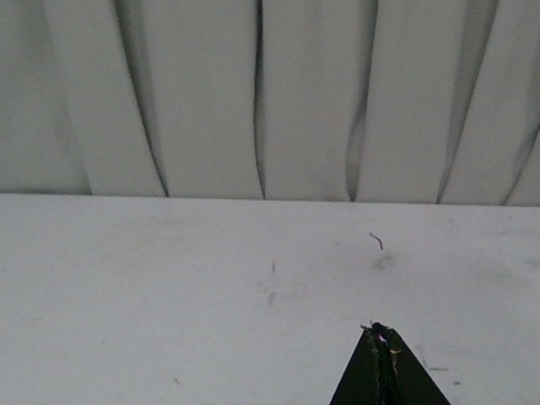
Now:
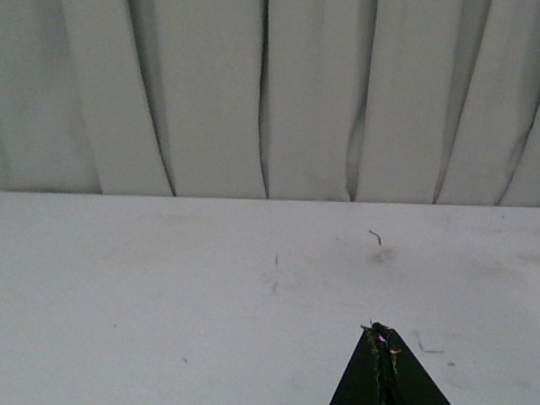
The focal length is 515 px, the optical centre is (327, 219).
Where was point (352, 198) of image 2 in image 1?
[353, 198]
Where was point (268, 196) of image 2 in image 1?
[264, 196]
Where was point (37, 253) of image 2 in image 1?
[23, 261]
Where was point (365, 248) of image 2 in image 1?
[366, 253]
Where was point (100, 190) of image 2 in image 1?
[90, 191]
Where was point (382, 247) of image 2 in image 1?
[384, 252]
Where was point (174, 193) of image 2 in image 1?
[166, 193]
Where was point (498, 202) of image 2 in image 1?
[504, 202]
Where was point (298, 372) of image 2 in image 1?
[296, 393]
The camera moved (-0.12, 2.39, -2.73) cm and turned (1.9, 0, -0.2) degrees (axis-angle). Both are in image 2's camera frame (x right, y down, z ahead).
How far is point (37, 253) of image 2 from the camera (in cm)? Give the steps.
Same point in image 1: (23, 261)
Lens distortion: small
Corrected for the turn = (23, 261) rotated by (-1.9, 0, 0.2) degrees = (22, 277)
Shift in y = 277 - 253 = 24 px
Pixels from centre = 277 - 219 = 58 px
Depth = (focal length * move down - pixels from centre * move ahead) / shift = (515 * 2.39 - 58 * (-2.73)) / 24 = (1230.85 - (-158.34)) / 24 = 1389.19 / 24 = 57.9 cm
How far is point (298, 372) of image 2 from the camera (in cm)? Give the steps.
Same point in image 1: (296, 393)
Lens distortion: small
Corrected for the turn = (296, 393) rotated by (-1.9, 0, 0.2) degrees = (295, 412)
Shift in y = 412 - 372 = 40 px
Pixels from centre = 412 - 219 = 193 px
Depth = (focal length * move down - pixels from centre * move ahead) / shift = (515 * 2.39 - 193 * (-2.73)) / 40 = (1230.85 - (-526.89)) / 40 = 1757.74 / 40 = 43.9 cm
